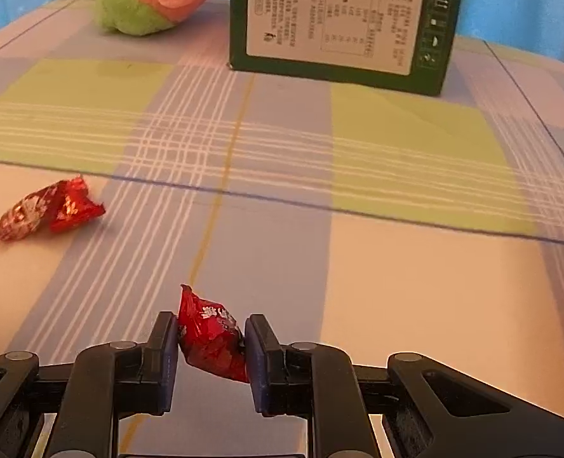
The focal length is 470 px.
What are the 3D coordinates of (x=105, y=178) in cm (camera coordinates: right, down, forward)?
(-11.9, -3.4, 30.4)

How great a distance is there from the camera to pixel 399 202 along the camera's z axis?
1.029 ft

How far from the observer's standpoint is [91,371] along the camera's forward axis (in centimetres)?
8.0

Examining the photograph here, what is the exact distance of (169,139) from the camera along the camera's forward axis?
0.341 m

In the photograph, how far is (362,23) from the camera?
393mm

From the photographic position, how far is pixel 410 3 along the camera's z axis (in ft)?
1.232

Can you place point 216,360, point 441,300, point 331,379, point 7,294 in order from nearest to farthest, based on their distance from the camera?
point 331,379
point 216,360
point 7,294
point 441,300

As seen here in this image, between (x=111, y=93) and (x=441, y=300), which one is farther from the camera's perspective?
(x=111, y=93)

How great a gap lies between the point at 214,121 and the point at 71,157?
11.4cm

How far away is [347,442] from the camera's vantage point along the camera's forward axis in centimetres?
6.4

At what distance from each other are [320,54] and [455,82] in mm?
156

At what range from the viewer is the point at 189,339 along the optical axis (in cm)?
13.3

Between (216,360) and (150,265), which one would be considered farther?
(150,265)

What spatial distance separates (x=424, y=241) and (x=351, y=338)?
9.0 centimetres

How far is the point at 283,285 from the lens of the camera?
0.841 ft

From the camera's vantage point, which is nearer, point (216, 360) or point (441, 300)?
point (216, 360)

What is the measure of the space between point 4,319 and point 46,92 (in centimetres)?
25.1

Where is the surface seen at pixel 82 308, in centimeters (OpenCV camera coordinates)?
(-10.2, 4.2, 23.0)

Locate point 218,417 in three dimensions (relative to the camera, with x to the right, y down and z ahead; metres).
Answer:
(-0.026, 0.083, 0.198)

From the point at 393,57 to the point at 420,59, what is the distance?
2.6 centimetres

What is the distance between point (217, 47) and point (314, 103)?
14.8 centimetres

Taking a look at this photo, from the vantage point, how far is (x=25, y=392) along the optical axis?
0.074m

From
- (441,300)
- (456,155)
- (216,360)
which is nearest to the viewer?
(216,360)
